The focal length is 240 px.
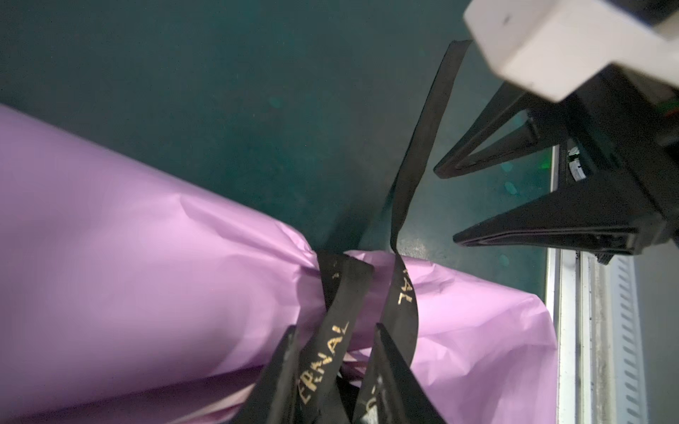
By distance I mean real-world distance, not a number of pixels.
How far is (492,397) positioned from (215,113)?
0.292m

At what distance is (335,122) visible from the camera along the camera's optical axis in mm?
246

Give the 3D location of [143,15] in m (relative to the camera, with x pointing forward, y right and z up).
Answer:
(0.223, -0.182, 0.170)

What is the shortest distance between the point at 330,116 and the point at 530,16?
0.208 m

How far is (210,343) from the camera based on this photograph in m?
0.121

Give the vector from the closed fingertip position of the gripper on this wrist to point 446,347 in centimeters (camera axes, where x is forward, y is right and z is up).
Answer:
(7.8, 8.1, -4.4)

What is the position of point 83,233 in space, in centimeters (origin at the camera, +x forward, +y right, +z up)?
(10.8, -11.5, -1.1)

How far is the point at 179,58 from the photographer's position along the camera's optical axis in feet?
0.725

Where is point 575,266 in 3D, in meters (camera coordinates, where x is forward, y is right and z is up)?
(0.277, 0.280, -0.063)

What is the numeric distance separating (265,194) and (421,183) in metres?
0.160

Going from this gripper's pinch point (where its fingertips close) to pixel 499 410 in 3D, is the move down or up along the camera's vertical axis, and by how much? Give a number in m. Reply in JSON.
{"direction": "down", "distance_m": 0.065}

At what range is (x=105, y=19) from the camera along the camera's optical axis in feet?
0.699

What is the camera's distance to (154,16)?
0.741 feet

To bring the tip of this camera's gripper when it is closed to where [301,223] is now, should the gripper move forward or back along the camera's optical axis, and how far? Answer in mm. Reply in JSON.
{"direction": "forward", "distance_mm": 115}

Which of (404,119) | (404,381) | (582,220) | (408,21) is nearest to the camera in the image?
(404,381)

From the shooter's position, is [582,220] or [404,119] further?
[404,119]

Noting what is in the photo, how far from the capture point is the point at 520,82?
59 mm

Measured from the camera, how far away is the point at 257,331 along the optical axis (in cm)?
13.3

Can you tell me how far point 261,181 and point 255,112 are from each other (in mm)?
66

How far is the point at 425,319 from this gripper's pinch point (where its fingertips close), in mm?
95

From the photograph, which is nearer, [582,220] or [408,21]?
[582,220]

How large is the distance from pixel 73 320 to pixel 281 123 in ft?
0.612

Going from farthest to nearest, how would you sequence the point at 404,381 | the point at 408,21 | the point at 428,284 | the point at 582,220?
the point at 408,21 > the point at 428,284 > the point at 582,220 > the point at 404,381

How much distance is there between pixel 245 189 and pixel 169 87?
0.110 metres

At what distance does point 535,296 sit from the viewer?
195 millimetres

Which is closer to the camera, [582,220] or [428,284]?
[582,220]

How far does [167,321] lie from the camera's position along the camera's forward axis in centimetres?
11.4
